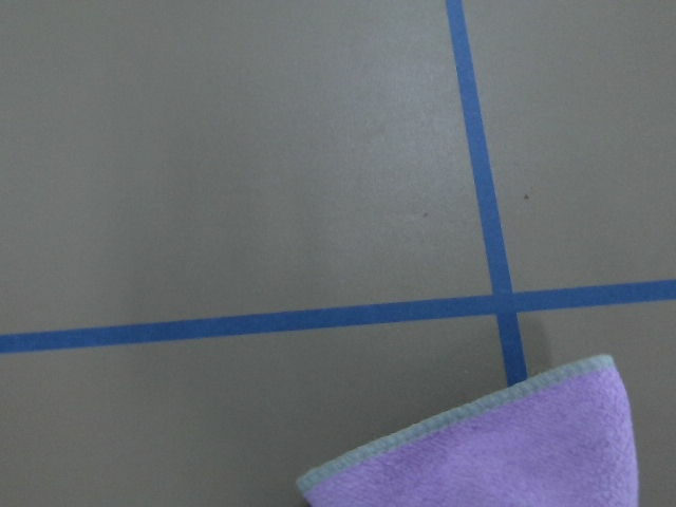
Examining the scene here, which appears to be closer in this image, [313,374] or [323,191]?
[313,374]

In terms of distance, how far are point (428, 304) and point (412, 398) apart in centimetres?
4.7

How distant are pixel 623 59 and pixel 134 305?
1.012 ft

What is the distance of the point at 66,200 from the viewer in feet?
0.921

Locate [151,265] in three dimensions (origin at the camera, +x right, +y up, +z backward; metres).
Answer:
(-0.102, -0.007, -0.266)

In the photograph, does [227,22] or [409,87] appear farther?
[227,22]

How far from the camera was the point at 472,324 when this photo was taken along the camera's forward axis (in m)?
0.244

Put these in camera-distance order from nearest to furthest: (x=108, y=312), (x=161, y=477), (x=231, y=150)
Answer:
1. (x=161, y=477)
2. (x=108, y=312)
3. (x=231, y=150)

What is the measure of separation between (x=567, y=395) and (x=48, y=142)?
308 mm

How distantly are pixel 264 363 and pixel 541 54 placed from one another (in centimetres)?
23.7

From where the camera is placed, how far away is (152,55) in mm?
306

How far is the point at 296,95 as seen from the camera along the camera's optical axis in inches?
11.45

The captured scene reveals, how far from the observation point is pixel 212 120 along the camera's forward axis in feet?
0.950

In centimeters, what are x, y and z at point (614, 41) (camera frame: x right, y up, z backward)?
(16.2, 12.4, -28.6)

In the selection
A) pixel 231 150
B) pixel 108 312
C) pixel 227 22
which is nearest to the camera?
pixel 108 312

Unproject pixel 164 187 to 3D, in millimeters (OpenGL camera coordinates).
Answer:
(-100, 37, -279)

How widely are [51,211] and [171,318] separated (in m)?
0.099

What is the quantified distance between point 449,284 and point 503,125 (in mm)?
98

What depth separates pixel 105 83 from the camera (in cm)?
30.2

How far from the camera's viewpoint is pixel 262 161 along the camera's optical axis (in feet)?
0.917

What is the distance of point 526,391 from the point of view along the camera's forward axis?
0.633 feet

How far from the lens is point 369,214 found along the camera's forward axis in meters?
0.266

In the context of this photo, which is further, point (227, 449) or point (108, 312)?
point (108, 312)
